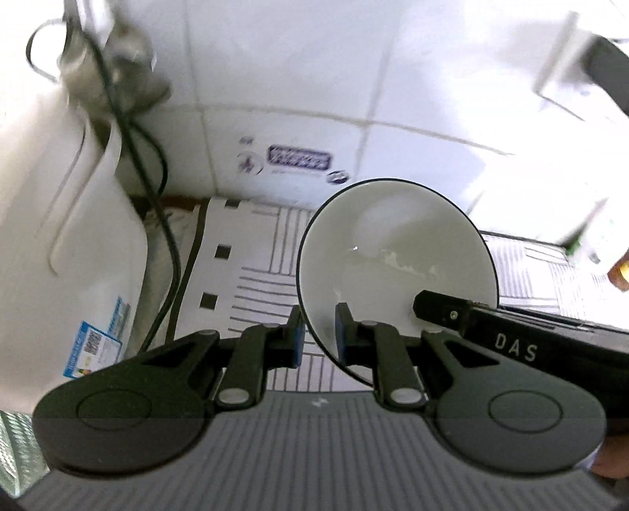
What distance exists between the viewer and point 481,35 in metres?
0.135

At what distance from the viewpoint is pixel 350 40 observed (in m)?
0.158

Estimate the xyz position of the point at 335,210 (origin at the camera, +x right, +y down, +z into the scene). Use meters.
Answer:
(0.010, -0.017, 0.148)

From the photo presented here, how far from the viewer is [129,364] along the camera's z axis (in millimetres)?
64

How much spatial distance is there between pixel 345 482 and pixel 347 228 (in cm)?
12.8

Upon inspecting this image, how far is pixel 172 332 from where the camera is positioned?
22.9 centimetres

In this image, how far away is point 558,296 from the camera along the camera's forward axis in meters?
0.287

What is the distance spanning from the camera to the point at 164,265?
26.1 cm

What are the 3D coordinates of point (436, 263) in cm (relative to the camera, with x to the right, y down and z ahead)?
(7.0, 1.1, 16.2)

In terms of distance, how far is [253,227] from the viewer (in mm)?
292

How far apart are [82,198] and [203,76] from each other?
0.124 metres

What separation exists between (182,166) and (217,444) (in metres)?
0.273

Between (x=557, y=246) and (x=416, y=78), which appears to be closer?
(x=416, y=78)

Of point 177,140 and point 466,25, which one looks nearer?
point 466,25

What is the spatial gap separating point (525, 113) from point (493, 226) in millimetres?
163

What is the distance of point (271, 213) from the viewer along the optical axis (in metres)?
0.302

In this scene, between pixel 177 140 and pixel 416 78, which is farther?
pixel 177 140

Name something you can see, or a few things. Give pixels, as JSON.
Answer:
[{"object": "white appliance", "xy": [59, 236]}]
